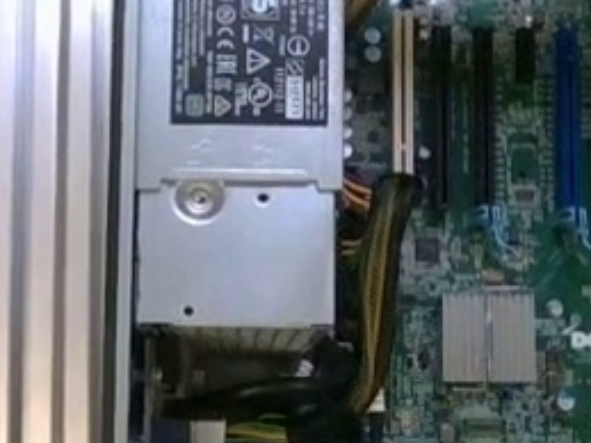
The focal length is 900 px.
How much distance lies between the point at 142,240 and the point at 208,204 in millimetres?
24

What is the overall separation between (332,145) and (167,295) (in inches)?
2.77

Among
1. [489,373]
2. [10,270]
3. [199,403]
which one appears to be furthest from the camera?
[10,270]

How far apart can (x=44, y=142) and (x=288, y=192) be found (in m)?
0.214

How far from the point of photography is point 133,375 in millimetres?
283

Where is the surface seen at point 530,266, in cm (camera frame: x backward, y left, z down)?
(-43.5, -11.1, 2.2)

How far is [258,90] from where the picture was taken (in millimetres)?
293

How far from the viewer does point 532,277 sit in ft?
1.424

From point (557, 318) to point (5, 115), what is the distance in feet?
0.954

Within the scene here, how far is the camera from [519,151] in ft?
1.466

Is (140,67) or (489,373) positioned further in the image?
(489,373)

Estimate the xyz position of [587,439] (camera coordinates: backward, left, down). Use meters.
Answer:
(-0.420, -0.137, 0.103)

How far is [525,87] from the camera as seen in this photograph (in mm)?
455

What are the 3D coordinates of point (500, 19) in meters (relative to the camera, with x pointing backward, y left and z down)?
(-0.461, -0.099, -0.096)

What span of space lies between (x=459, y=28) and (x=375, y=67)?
4.7 cm

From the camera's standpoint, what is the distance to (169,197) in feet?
0.935

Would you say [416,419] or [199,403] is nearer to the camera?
[199,403]

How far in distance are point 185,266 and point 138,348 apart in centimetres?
3.2

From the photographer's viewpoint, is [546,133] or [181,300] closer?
[181,300]

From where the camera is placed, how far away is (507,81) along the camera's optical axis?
1.491 feet

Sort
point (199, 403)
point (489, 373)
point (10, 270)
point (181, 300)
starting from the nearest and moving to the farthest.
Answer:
point (181, 300) → point (199, 403) → point (489, 373) → point (10, 270)

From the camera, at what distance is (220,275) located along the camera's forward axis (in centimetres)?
28.1

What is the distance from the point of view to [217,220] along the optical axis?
285 mm
